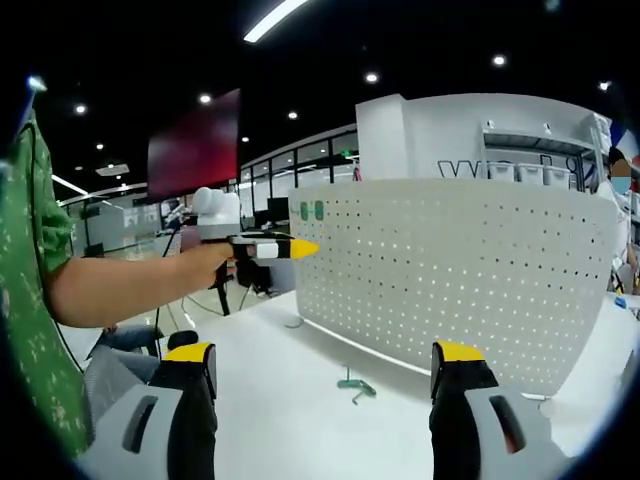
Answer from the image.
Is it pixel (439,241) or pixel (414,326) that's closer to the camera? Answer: I'd say pixel (439,241).
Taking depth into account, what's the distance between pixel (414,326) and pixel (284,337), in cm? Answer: It comes to 32.8 cm.
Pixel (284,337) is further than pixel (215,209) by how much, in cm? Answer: The gap is 24.9 cm.
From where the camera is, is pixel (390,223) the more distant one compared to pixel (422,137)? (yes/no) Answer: no
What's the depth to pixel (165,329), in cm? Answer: Its depth is about 176.0 cm.
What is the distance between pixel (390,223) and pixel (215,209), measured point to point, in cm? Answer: Just about 28.0 cm.
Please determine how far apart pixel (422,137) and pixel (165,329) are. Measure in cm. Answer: 393.9 cm
